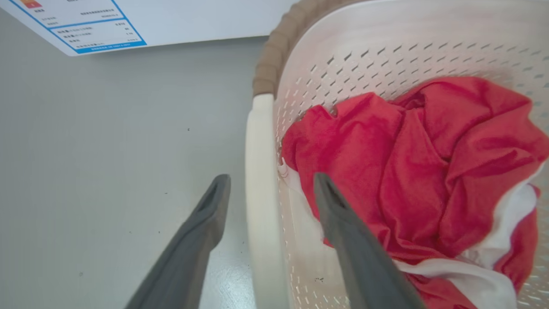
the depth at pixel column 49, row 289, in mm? 206
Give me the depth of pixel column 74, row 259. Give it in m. 0.210
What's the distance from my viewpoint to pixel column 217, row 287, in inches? 8.7
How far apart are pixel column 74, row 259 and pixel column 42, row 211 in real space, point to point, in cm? 6.0
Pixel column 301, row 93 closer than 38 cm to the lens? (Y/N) Y
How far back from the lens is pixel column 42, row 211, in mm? 215
